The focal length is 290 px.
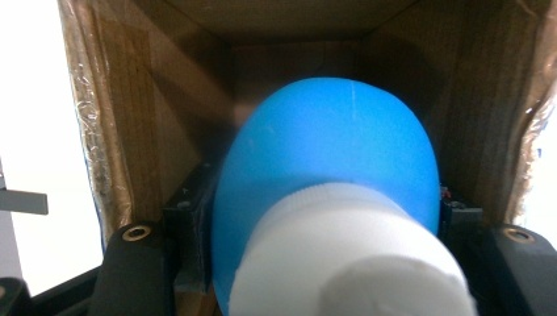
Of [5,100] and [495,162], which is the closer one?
[495,162]

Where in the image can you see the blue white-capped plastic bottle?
(329, 191)

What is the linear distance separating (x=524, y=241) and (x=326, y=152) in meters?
0.05

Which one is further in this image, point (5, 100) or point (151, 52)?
point (5, 100)

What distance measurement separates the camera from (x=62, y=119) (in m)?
0.25

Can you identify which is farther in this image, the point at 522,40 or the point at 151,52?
the point at 151,52

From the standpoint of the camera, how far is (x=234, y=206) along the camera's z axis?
7.9cm

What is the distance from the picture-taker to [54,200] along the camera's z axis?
0.27m

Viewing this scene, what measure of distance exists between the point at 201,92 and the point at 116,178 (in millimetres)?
64

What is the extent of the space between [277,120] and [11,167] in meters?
0.31

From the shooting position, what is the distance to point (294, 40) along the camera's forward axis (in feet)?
0.64

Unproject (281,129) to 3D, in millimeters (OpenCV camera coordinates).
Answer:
(1, -8, 77)

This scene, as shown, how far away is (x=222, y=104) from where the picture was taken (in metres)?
0.17

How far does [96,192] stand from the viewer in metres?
0.07

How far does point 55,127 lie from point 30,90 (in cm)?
3.5

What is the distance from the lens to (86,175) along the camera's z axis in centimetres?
25.8

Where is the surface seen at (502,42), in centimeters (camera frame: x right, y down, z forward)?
(5.4, -2.8, 6.8)

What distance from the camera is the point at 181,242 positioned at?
0.07 meters
